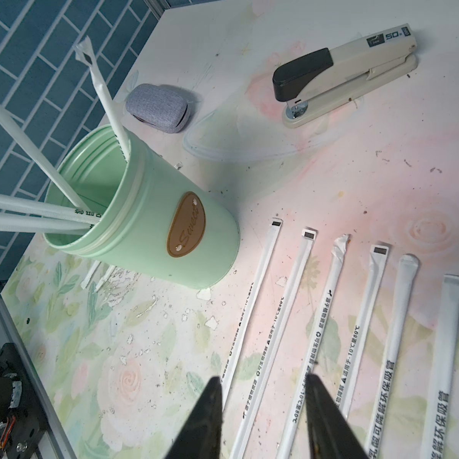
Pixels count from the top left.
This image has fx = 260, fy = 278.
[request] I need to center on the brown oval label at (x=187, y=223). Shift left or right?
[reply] The brown oval label at (x=187, y=223)? left.
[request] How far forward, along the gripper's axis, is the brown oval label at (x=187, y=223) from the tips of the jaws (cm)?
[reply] Approximately 15.2 cm.
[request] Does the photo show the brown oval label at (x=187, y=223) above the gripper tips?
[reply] Yes.
